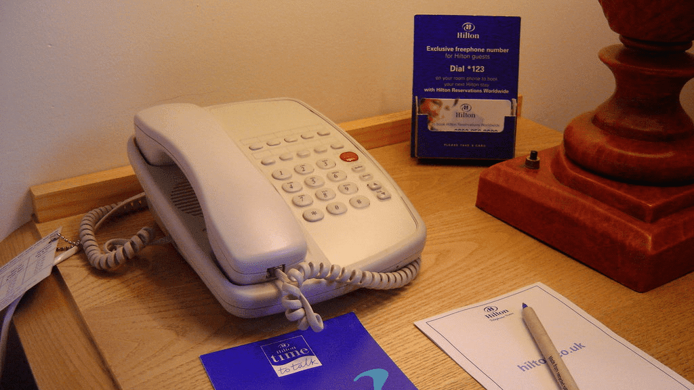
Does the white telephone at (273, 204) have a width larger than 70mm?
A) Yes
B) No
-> A
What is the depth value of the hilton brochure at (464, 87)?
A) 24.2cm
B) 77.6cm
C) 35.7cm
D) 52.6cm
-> B
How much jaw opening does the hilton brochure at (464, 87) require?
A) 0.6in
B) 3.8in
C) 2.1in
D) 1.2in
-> B
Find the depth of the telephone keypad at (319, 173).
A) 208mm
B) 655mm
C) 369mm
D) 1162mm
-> B
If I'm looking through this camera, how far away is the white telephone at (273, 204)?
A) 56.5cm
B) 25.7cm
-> A
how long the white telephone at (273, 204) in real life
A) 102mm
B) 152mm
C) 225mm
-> C
